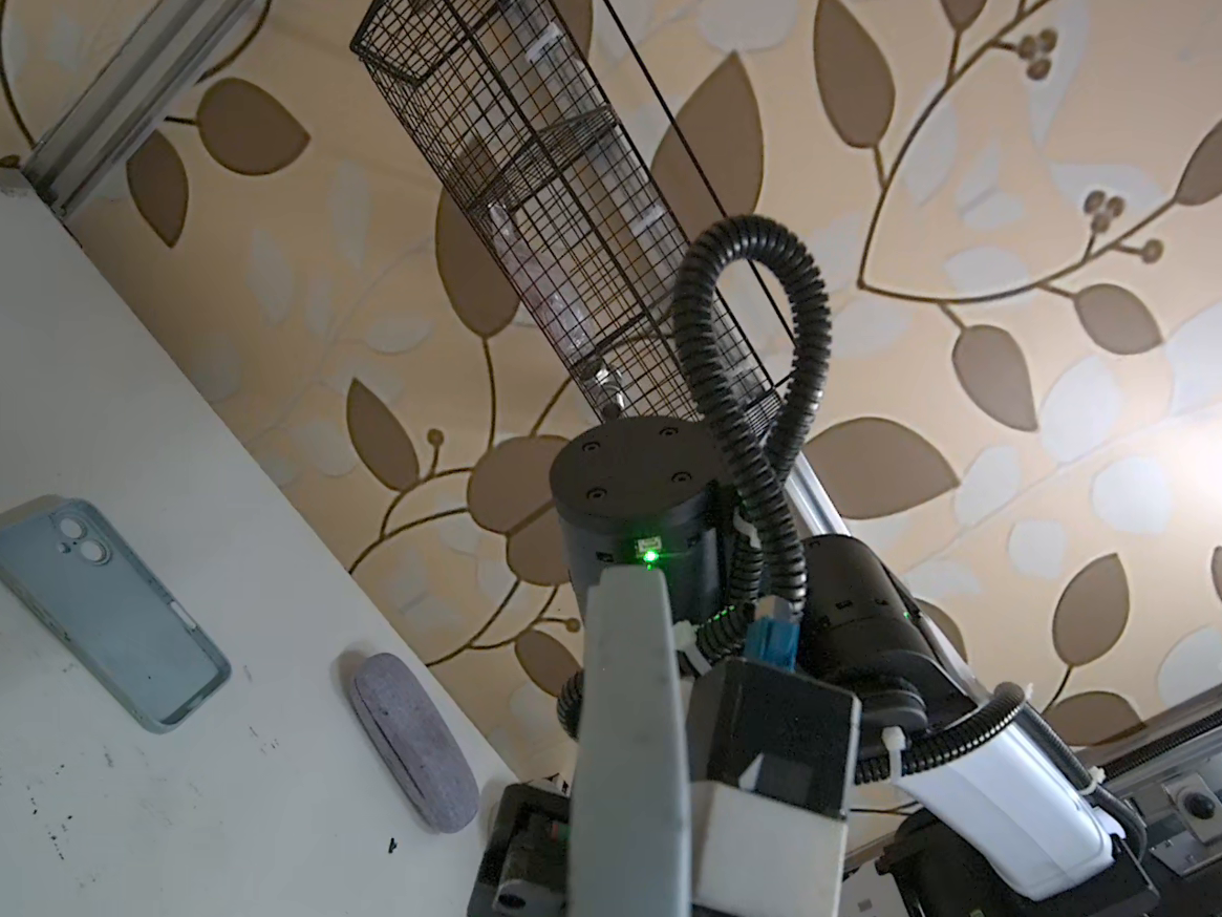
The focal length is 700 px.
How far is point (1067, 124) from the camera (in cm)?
55.6
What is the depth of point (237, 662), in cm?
52.3
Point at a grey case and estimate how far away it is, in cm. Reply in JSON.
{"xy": [59, 553], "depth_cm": 44.7}
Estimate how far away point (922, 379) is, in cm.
63.2
